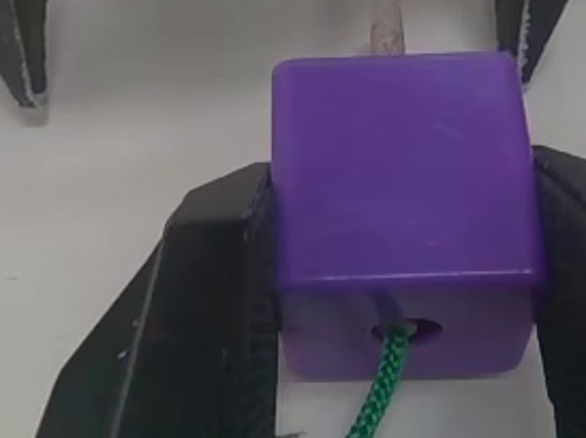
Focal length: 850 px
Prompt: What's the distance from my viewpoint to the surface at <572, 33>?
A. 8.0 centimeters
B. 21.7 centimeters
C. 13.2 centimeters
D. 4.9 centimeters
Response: C. 13.2 centimeters

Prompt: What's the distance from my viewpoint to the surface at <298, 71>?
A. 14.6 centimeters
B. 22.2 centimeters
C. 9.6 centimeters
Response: C. 9.6 centimeters

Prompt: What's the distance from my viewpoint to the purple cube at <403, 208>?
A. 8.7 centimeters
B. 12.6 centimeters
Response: A. 8.7 centimeters

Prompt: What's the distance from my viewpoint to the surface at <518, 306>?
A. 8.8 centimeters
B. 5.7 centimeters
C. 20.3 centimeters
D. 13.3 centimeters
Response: A. 8.8 centimeters

